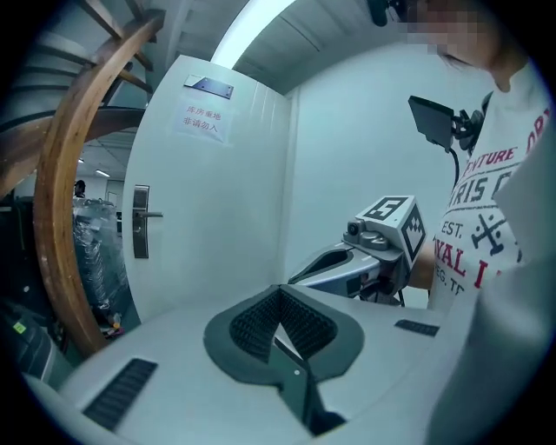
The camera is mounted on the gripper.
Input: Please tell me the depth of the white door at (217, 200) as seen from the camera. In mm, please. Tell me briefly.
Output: It's about 653 mm away.
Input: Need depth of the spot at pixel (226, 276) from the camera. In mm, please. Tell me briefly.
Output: Depth: 710 mm.
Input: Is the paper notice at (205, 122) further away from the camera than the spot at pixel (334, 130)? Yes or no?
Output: no
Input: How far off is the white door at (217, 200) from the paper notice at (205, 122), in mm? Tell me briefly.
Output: Around 443 mm, point to point.
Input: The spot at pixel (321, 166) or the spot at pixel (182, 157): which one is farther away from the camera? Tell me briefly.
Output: It's the spot at pixel (321, 166).
